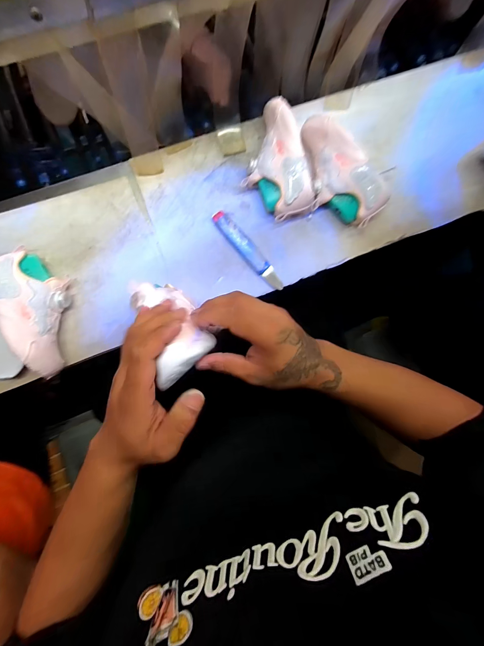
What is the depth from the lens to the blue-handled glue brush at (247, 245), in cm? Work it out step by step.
Edges: (215, 213), (281, 289)
True span across the view ≈ 16.8 cm
Apparent span = √((281 - 215)² + (289 - 213)²) = 101 px
Focal length ≈ 280 px
Distance = focal length · true span / apparent span = 280 · 16.8 / 101 = 46.6 cm
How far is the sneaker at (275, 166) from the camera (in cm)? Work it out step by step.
Edges: (269, 101), (297, 215)
True span across the view ≈ 19.1 cm
Apparent span = √((297 - 269)² + (215 - 101)²) = 117 px
Distance = focal length · true span / apparent span = 280 · 19.1 / 117 = 45.7 cm
